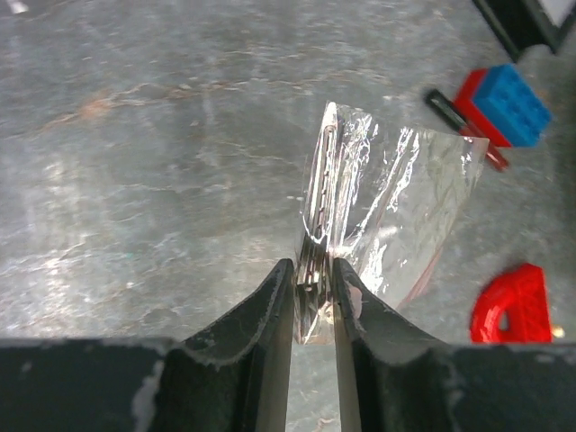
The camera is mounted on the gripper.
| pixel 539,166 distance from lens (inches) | 14.0 |
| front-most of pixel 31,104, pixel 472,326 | pixel 31,104 |
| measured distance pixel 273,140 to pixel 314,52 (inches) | 2.6 |
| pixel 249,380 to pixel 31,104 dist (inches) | 8.6 |
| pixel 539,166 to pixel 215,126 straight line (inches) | 12.1 |
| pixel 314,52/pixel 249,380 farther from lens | pixel 314,52 |
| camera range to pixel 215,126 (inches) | 9.7 |
